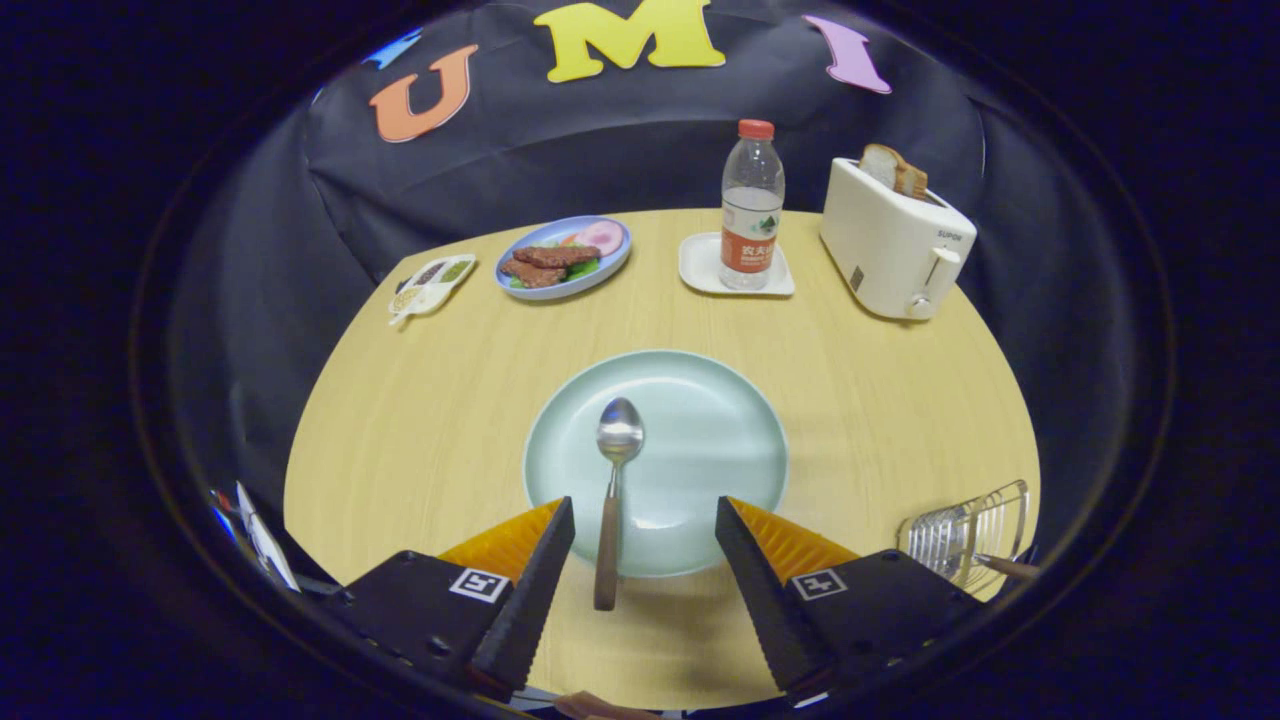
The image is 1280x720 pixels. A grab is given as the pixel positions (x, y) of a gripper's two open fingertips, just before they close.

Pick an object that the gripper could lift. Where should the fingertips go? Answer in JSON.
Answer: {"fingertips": [[592, 528], [638, 530]]}

